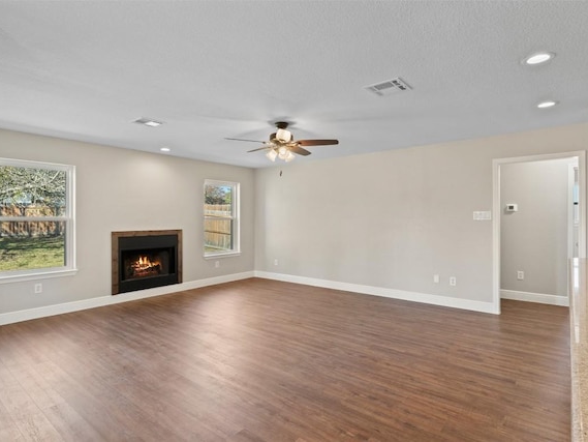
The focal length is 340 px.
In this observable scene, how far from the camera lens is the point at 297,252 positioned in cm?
715

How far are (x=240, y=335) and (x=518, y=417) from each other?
2701 millimetres

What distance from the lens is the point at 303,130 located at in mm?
4431

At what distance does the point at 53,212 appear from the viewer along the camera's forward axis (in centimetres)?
488

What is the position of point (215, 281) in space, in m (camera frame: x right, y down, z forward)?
(-1.64, 1.25, 6.98)

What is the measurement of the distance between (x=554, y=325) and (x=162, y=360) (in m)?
4.64

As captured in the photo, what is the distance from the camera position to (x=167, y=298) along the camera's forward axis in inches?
227

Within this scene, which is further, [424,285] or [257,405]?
[424,285]

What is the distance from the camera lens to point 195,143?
204 inches

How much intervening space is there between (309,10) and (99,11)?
1.19 m

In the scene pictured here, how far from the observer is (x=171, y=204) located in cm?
624

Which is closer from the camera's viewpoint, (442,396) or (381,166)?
(442,396)

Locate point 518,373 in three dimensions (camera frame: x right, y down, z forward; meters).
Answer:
(1.96, 1.33, 2.96)

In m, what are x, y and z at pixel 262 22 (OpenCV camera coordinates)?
(-0.19, -1.19, 2.02)

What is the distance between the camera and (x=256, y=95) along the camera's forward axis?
3191 mm

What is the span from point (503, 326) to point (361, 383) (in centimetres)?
251

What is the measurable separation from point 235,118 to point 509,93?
110 inches

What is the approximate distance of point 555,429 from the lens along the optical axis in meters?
2.18

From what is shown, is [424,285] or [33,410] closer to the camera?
[33,410]

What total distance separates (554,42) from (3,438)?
437 cm

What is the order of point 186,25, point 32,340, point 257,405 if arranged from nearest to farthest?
point 186,25, point 257,405, point 32,340

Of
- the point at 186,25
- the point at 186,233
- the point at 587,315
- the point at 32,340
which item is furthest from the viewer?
the point at 186,233

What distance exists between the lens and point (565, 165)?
5.18m
